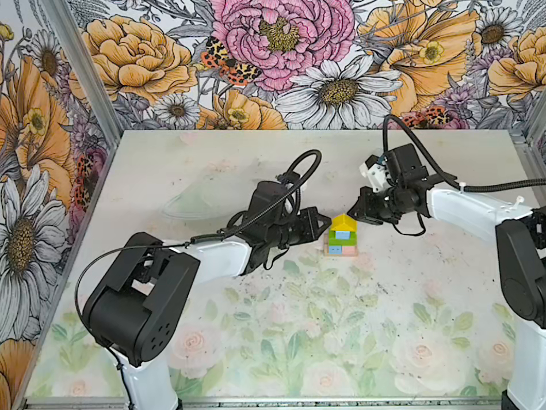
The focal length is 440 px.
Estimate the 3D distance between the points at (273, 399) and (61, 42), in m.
0.89
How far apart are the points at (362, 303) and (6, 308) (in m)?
0.69
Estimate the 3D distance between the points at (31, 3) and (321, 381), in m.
0.94
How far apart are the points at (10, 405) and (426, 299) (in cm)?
83.6
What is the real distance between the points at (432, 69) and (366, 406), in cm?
78.7
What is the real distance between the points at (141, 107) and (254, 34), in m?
0.39
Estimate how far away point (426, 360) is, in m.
0.85
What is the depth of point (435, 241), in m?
1.02
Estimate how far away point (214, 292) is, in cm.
93.0
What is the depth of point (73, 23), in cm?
99.0
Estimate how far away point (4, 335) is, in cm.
80.5
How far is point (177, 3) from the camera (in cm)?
96.8
